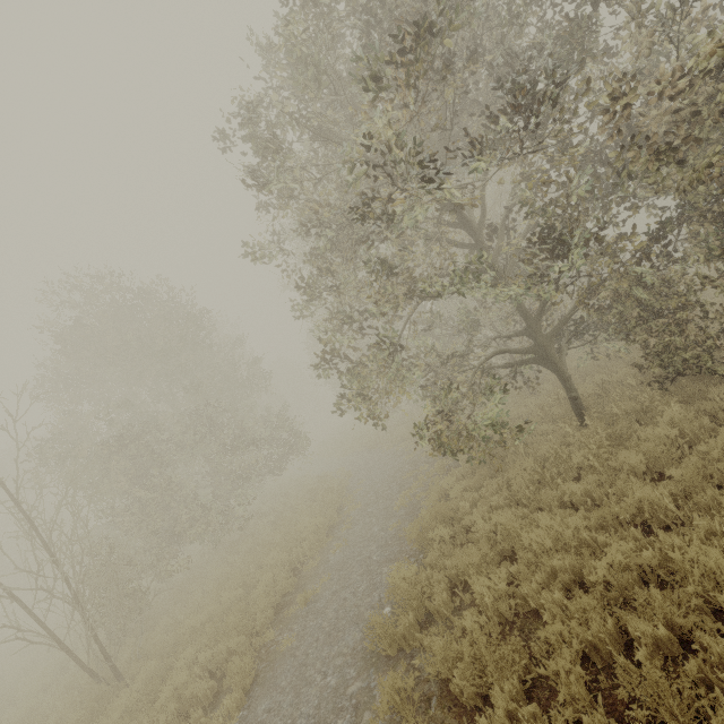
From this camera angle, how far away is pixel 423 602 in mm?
6090

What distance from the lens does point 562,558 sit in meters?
5.29

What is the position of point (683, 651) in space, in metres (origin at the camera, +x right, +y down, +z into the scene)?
(3.22, 2.89, 3.62)

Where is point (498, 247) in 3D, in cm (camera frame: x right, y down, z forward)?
(337, -283, 894)

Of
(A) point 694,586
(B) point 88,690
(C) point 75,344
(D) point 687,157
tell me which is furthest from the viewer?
(C) point 75,344

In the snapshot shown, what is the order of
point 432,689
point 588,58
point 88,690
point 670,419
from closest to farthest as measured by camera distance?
point 432,689 < point 670,419 < point 588,58 < point 88,690

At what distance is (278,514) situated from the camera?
16109mm

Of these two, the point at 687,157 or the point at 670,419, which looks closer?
the point at 687,157

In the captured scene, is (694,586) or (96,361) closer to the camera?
(694,586)

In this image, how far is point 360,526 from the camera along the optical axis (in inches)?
441

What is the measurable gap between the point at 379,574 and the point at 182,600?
9084 mm

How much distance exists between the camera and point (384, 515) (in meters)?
11.0

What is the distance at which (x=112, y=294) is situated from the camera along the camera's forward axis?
17109mm

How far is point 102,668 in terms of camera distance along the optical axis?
31.5 feet

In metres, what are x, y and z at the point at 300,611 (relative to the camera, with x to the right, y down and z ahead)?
(-1.42, 5.74, 8.34)

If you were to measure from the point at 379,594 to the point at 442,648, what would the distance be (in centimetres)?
278

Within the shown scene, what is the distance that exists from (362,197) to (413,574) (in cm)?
633

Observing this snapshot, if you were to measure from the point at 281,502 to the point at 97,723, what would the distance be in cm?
921

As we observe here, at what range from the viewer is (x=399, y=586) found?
6086 millimetres

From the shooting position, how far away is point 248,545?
13.9 m

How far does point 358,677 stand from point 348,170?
755 cm

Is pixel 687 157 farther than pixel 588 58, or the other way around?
pixel 588 58
